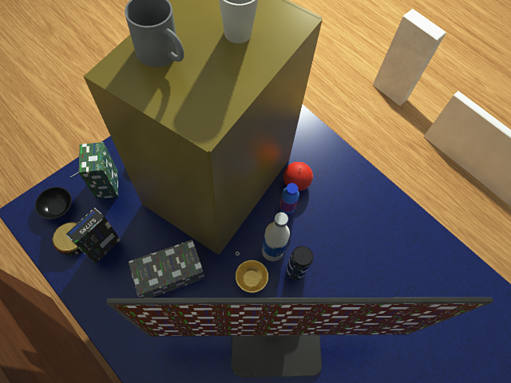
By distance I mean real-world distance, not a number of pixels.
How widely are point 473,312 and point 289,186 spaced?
0.586m

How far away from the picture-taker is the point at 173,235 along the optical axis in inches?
46.70

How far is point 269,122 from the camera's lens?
2.936 ft

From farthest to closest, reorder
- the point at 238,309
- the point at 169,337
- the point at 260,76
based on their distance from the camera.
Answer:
1. the point at 169,337
2. the point at 260,76
3. the point at 238,309

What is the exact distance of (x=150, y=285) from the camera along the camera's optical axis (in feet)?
3.473

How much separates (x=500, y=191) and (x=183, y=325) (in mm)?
1860

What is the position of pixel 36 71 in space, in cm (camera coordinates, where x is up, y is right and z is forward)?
(64.7, -118.1, 233.2)

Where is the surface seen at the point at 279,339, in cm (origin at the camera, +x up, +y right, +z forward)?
(-36.7, 6.0, 107.2)

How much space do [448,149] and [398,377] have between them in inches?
57.27

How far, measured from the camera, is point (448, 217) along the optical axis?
207.2cm

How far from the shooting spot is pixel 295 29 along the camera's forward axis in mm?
812

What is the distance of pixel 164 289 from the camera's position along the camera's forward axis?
108.7 centimetres

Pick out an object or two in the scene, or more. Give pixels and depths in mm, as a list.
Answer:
- bowl (251,276): 1143 mm

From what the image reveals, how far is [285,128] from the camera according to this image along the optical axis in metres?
1.046

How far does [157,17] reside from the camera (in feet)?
2.462

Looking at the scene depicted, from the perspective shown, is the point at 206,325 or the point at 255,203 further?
the point at 255,203

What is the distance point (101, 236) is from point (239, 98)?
56.0 centimetres

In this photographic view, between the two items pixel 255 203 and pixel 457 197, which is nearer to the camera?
pixel 255 203
